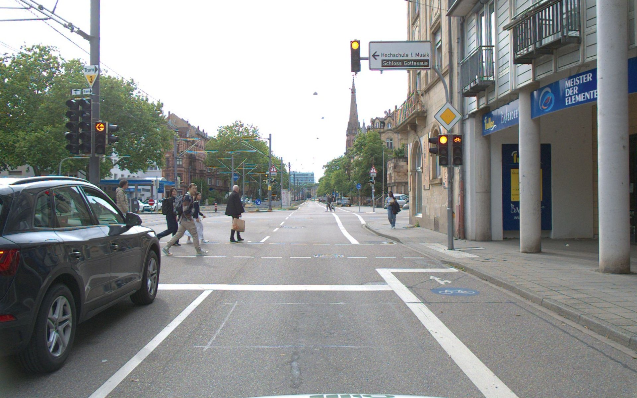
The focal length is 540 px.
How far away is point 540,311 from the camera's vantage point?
275 inches

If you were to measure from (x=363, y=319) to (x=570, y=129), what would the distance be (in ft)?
44.1

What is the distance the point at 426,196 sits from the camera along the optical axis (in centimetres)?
2281

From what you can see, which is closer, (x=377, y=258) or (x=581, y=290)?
(x=581, y=290)

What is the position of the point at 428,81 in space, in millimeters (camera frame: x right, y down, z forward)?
(4374, -4548, 22414)

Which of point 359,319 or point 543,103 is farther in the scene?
point 543,103

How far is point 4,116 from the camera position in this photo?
74479mm

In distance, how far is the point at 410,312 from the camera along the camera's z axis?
6896 millimetres

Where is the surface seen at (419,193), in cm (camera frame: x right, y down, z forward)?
(467, -8, 2602)

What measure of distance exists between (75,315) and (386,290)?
498 cm

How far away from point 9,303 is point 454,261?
937cm

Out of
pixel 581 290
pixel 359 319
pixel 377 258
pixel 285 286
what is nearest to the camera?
pixel 359 319

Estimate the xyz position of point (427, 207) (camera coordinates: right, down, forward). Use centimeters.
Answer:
(441, 49, 2280)

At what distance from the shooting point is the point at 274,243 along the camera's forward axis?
17.3 metres

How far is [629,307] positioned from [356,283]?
4.12 meters

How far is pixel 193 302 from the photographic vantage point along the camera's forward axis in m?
7.51

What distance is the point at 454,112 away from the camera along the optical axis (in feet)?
49.1

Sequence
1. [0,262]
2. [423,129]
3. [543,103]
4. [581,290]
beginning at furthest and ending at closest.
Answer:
[423,129] → [543,103] → [581,290] → [0,262]

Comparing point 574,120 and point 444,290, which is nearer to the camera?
point 444,290

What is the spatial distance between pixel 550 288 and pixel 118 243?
6142mm

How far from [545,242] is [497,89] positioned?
4607mm

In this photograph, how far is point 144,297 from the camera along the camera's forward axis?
7.09m

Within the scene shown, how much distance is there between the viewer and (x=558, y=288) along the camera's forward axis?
26.4ft
